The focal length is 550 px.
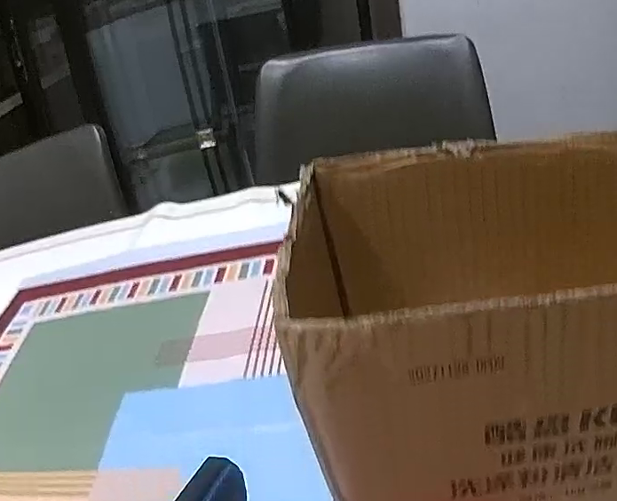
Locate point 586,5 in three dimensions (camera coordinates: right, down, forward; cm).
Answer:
(63.2, -62.3, 111.4)

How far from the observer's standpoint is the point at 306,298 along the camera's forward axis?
232 millimetres

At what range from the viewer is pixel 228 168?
1.619 metres

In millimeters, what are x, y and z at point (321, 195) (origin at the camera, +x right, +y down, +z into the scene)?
(7, -30, 303)

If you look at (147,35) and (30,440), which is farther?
(147,35)

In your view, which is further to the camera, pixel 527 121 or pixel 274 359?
pixel 527 121

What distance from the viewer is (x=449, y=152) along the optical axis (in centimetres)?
28.5

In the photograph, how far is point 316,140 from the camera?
34.58 inches

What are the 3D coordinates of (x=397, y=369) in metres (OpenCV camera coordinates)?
(0.029, 0.039, 0.175)

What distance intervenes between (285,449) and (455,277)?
149mm

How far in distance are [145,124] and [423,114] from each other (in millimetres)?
1015

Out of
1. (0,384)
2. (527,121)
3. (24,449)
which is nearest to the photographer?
(24,449)

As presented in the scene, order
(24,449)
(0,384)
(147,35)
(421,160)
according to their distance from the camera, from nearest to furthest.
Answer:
1. (421,160)
2. (24,449)
3. (0,384)
4. (147,35)

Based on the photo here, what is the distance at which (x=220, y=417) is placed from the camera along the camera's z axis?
1.183 feet

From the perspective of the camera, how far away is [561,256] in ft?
1.000

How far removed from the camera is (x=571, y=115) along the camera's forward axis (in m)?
1.265

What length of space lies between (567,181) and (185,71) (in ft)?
4.504

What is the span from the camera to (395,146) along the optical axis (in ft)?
2.796

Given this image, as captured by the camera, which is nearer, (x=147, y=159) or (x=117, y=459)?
(x=117, y=459)

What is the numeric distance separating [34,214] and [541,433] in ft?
2.684

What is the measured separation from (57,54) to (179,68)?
17.12 inches

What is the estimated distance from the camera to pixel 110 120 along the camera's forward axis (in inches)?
62.06

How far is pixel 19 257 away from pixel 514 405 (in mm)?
737
